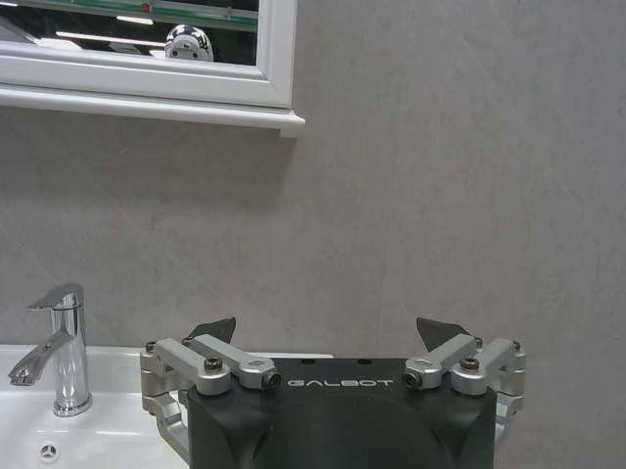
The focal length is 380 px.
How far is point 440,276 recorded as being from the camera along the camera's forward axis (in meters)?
0.675

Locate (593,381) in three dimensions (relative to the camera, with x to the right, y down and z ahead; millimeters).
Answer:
(554, 281, 734)

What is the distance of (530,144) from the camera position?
657 mm

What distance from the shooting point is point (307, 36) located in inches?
23.31

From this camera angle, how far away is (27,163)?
1.913ft

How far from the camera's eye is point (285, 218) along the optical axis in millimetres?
632

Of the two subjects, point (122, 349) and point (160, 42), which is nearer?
point (160, 42)

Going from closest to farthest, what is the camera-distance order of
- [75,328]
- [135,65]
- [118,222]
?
[135,65], [75,328], [118,222]

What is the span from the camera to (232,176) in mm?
613

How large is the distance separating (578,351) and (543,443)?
195 mm

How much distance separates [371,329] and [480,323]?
205mm

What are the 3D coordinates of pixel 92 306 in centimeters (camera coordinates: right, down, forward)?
(-35.4, 11.4, 62.4)

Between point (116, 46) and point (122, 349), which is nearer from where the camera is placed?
point (116, 46)

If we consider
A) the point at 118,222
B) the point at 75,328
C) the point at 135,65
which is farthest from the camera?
the point at 118,222

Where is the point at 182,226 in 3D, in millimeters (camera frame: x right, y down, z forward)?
(-203, -18, 618)

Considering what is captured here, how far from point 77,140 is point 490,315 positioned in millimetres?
756

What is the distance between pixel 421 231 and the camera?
659 mm

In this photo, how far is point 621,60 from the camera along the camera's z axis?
0.652m

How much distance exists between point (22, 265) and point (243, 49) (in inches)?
19.02

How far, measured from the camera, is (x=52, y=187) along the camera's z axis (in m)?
0.591

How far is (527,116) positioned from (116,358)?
797 millimetres

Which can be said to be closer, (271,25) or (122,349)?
(271,25)

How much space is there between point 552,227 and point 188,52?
66.6 centimetres
